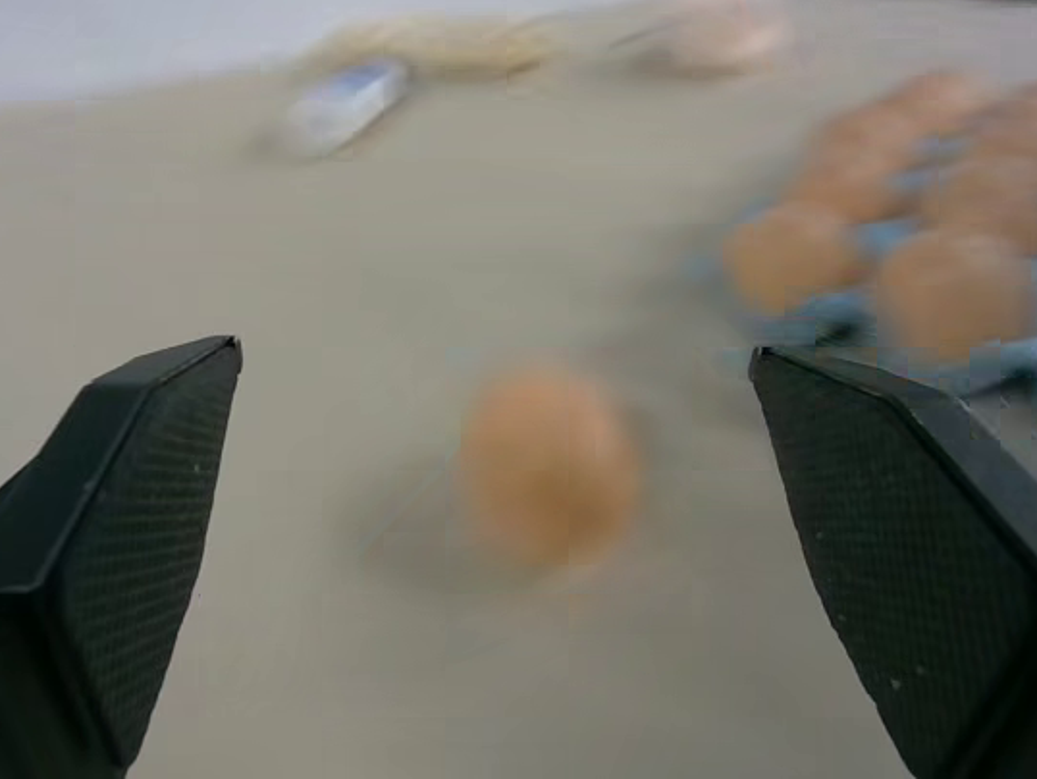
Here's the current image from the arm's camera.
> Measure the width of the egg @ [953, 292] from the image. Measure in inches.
1.7 inches
